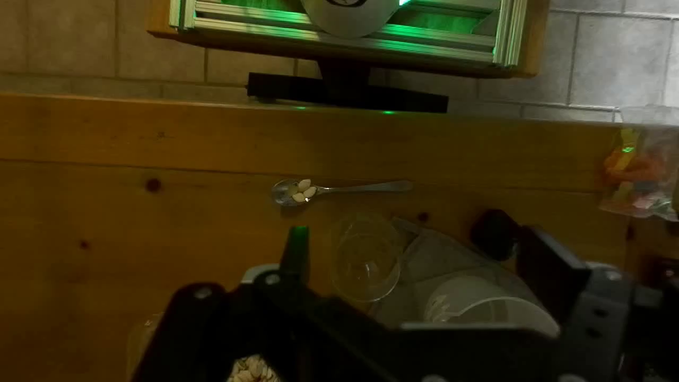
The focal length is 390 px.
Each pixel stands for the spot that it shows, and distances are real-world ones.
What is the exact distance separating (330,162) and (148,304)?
297 mm

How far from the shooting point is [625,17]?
3.952 feet

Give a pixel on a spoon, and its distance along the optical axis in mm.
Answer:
(360, 188), 472 mm

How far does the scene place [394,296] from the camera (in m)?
0.485

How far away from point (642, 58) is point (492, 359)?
1.512 metres

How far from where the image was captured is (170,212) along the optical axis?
1.602 ft

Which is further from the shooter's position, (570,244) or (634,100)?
(634,100)

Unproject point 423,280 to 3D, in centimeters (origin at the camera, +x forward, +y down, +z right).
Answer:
(48.2, 10.8, 9.9)

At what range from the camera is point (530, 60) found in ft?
1.871

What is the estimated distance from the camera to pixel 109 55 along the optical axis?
4.037 feet

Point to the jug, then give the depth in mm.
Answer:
(467,292), 414 mm

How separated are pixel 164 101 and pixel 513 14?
0.478 m

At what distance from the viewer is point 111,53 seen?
122.9 cm

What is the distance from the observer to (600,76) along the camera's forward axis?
1220mm

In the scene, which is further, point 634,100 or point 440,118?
point 634,100

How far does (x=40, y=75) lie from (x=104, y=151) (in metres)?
1.060

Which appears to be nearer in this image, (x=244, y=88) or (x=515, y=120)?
(x=515, y=120)

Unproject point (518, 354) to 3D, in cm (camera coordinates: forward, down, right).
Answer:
(8.9, 3.7, 4.0)

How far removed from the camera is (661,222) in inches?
18.23
